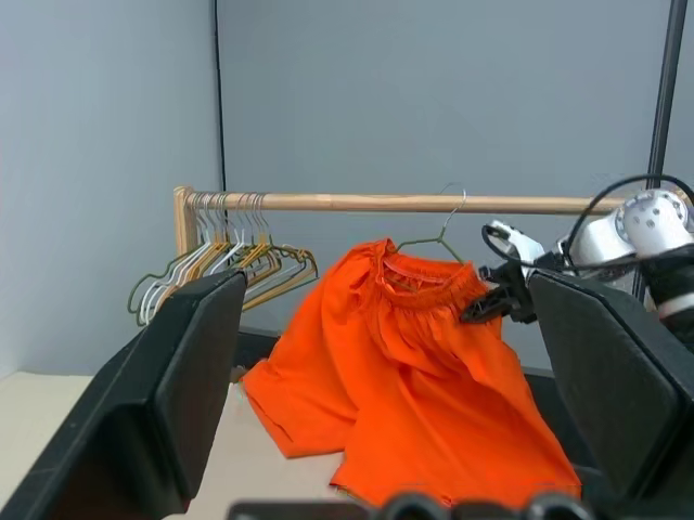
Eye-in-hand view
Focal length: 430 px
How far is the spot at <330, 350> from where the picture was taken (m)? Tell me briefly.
Maybe 0.589 m.
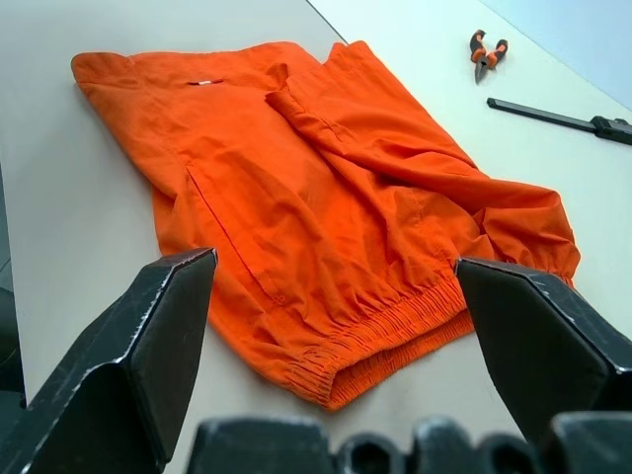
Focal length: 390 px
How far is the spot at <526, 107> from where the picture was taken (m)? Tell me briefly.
Maybe 0.484 m.
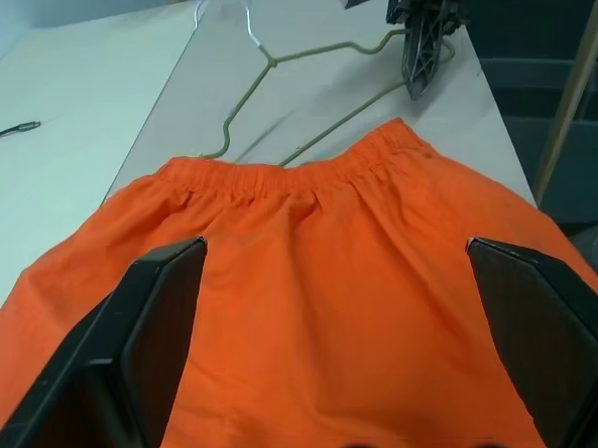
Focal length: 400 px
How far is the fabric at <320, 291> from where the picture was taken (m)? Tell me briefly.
Maybe 0.244 m.
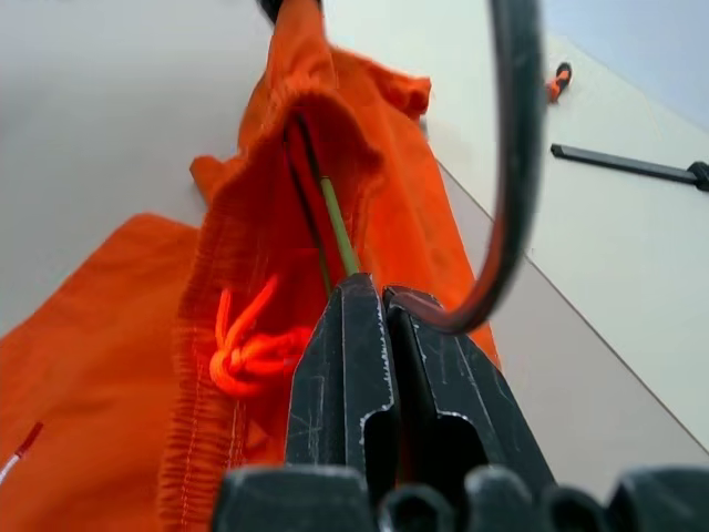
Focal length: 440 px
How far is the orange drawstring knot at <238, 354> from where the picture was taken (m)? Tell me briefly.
Maybe 0.141 m.
